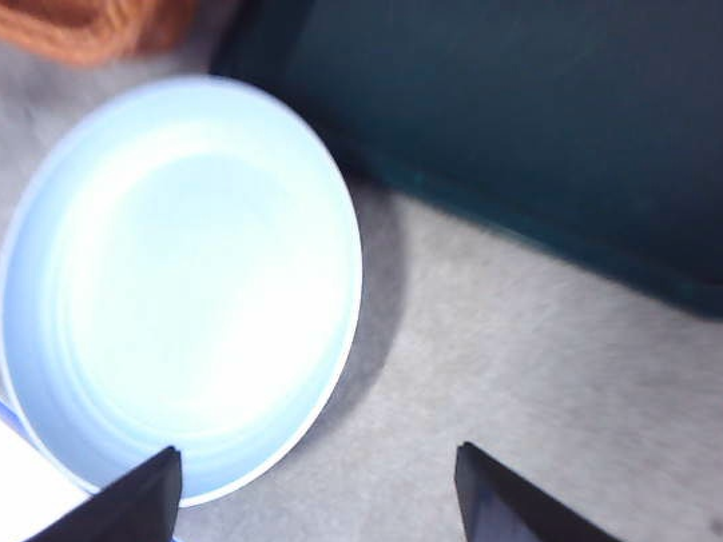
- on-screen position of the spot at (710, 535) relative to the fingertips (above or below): below
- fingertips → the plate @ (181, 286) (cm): 20.0
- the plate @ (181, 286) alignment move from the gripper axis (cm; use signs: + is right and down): -7.0, 2.3
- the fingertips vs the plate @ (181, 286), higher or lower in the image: lower
